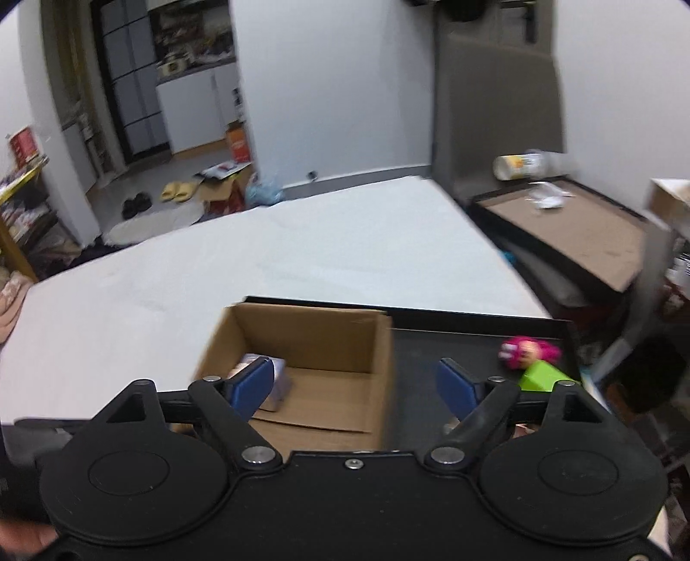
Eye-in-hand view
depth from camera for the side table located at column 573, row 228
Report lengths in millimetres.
563
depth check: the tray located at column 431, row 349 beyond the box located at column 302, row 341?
Yes.
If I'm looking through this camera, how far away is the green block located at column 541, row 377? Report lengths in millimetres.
266
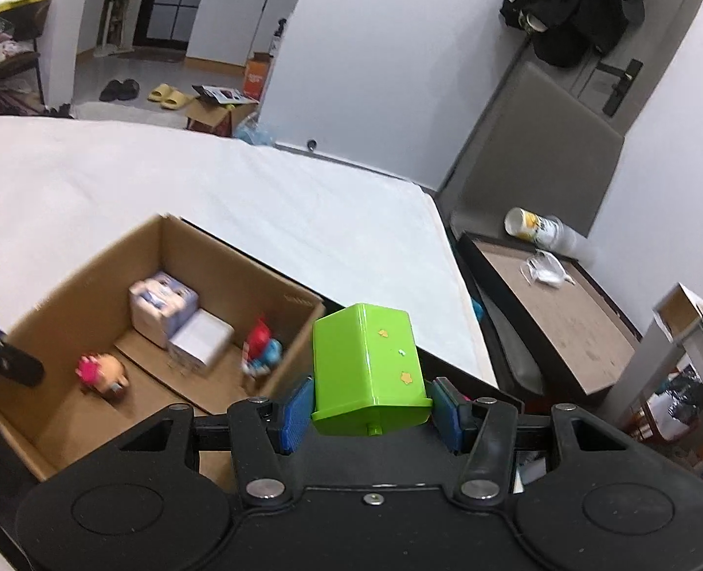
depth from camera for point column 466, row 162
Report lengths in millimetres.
1537
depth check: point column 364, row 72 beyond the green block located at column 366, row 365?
Yes.
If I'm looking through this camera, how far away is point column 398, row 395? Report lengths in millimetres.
126
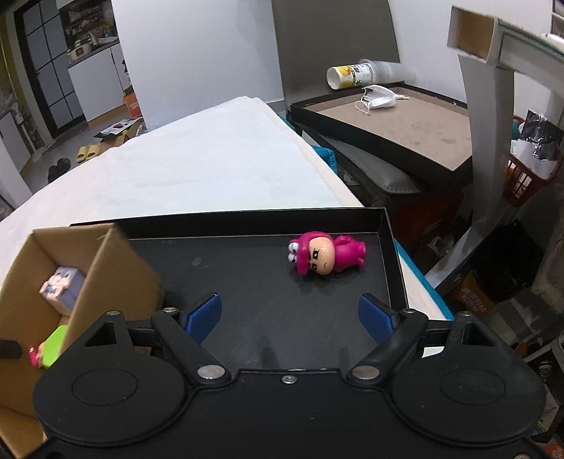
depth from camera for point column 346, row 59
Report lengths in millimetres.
603
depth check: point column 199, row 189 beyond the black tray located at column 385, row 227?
Yes.
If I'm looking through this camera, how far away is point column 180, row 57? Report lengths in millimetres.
1079
